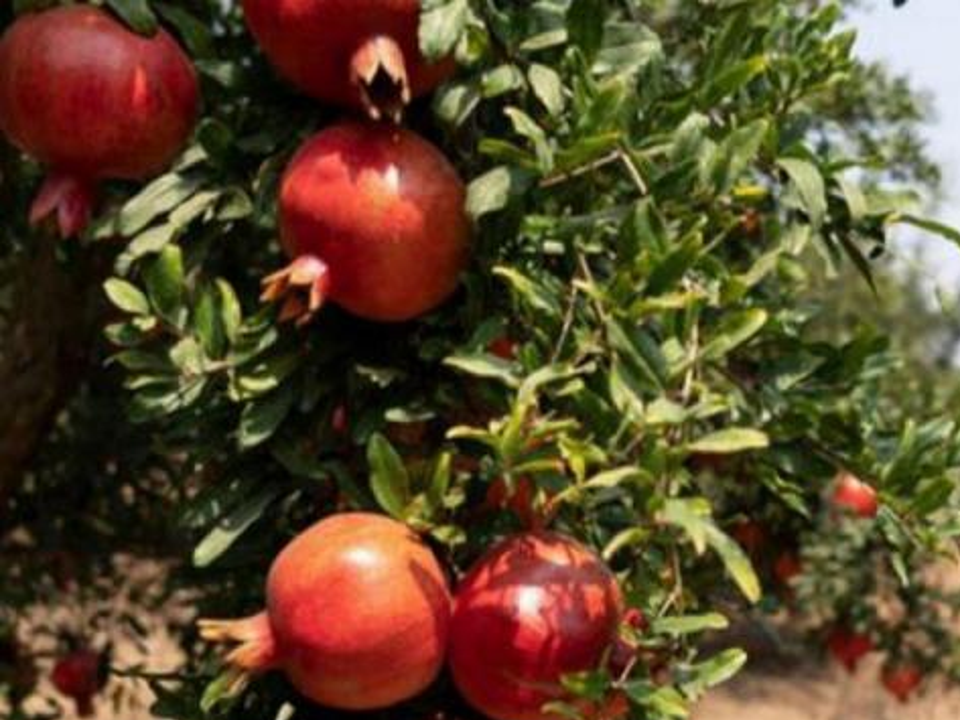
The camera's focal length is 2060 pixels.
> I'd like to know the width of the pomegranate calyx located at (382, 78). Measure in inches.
~0.9 inches
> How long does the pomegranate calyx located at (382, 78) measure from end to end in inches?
~1.4 inches
